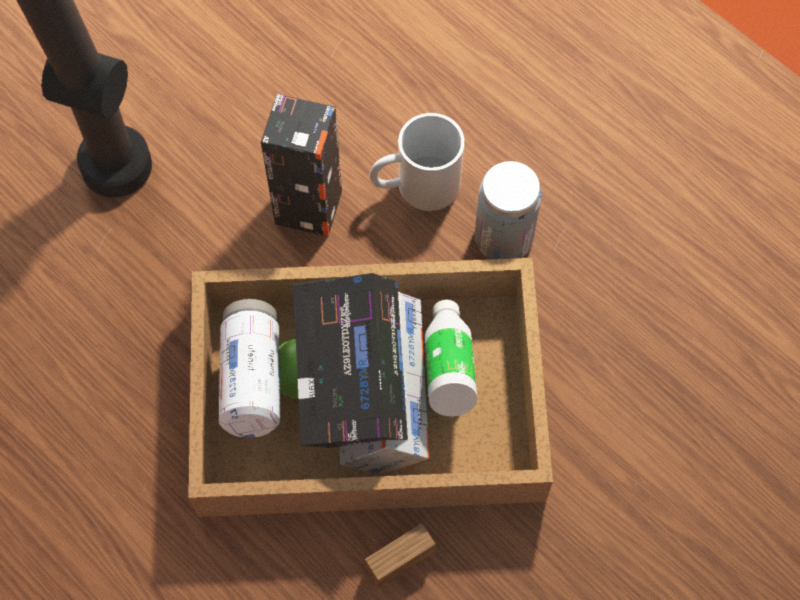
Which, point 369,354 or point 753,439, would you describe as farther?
point 753,439

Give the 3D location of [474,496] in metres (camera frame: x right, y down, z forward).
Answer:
(0.080, 0.210, 1.521)

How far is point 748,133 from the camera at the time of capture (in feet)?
5.72

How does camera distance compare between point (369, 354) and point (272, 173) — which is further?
point (272, 173)

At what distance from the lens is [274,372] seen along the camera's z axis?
4.949 feet

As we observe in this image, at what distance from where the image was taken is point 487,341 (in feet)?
5.34

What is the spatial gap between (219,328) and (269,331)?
0.12 metres

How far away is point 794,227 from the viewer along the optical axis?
66.54 inches

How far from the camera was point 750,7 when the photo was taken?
2556 millimetres

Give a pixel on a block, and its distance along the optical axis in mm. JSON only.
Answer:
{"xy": [400, 555], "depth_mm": 1491}

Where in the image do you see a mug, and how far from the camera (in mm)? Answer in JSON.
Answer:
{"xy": [428, 150], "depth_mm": 1711}

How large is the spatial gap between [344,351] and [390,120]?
391mm

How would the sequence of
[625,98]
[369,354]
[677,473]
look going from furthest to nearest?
[625,98]
[677,473]
[369,354]

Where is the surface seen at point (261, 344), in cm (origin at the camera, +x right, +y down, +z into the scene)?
(-14.7, 4.7, 151.3)

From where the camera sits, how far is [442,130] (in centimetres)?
166.3

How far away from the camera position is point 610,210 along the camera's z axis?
169.9 cm

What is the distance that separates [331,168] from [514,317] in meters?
0.27

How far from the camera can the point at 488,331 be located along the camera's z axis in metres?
1.63

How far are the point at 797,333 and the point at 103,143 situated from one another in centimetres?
82.5
